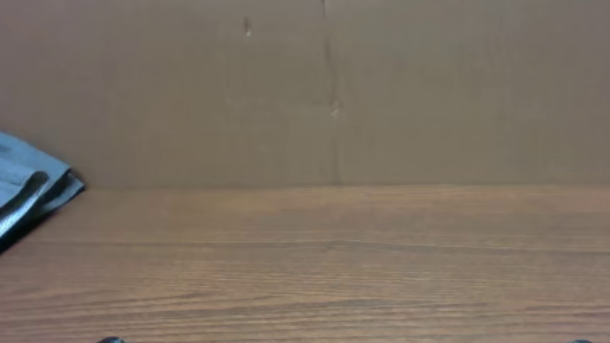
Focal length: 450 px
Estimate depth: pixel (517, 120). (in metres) approx. 0.552 m
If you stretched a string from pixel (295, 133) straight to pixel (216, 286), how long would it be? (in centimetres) approx. 25.4 cm
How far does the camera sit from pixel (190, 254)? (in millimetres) approx. 515 mm
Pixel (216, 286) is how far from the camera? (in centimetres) approx. 45.0 cm
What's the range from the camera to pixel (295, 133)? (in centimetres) approx. 62.6 cm
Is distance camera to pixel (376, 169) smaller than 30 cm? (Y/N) N
